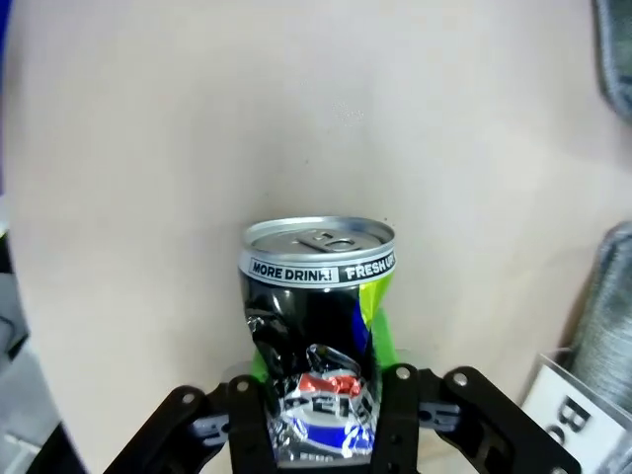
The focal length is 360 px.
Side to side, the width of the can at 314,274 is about 1.8 inches.
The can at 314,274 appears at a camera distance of 4.1 inches.
